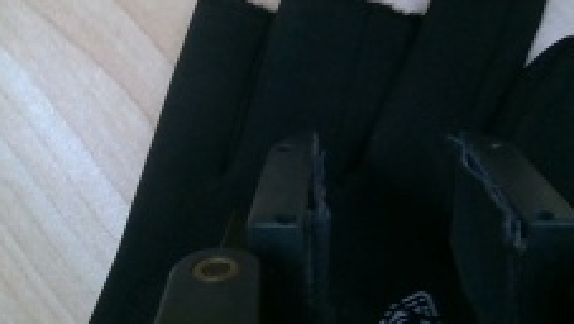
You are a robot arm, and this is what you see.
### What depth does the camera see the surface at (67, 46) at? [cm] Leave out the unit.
14.3

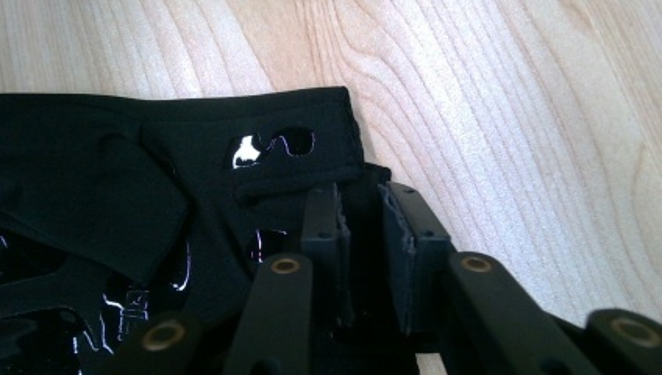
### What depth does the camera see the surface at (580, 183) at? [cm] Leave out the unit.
11.3

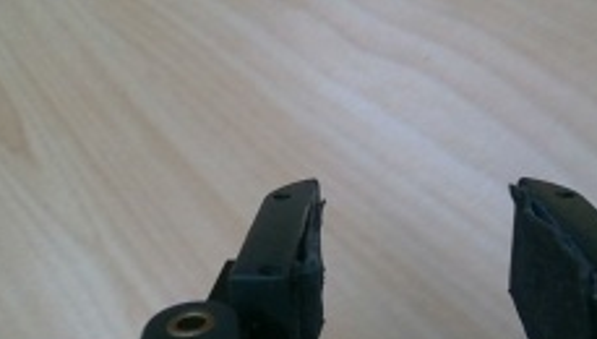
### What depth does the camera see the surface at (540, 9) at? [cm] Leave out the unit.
18.9

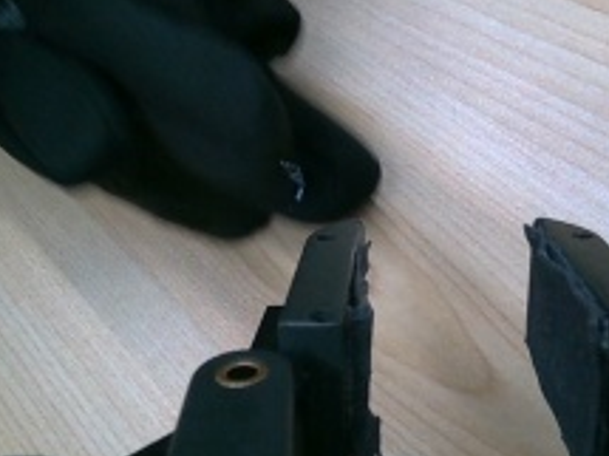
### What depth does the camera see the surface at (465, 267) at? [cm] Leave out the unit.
14.4

